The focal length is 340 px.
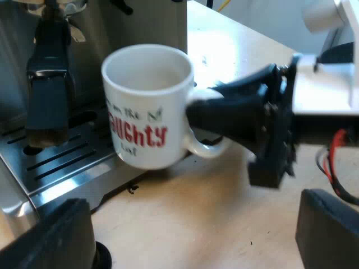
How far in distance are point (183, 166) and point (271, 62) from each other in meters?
0.340

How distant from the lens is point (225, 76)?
60.5 centimetres

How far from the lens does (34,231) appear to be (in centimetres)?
9.1

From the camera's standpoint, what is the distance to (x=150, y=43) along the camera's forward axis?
0.456m

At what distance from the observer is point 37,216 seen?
308 mm

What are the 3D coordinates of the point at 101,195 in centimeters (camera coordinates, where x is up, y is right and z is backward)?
(-5.4, -8.5, -35.1)

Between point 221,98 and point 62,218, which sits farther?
point 221,98

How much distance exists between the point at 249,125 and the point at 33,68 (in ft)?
0.492

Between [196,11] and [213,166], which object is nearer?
[213,166]

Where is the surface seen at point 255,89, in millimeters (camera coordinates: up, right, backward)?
(40, 53, -255)

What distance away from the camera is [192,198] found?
0.395 m

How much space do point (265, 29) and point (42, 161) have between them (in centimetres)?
127.0

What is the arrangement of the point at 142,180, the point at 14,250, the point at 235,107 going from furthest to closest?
the point at 142,180
the point at 235,107
the point at 14,250

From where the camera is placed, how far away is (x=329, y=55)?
109.0 centimetres

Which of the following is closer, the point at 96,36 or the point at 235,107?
the point at 235,107

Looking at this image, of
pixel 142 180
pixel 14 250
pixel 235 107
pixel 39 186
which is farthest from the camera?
pixel 142 180

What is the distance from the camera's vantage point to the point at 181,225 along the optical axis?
0.367m

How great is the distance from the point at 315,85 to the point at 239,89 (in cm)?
5.7

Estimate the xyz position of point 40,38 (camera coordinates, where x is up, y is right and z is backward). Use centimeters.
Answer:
(7.1, -9.7, -23.3)

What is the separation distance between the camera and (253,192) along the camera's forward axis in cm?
41.1

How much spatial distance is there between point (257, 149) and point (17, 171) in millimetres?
228

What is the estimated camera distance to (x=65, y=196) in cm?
31.9

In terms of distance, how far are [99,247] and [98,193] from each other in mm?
53
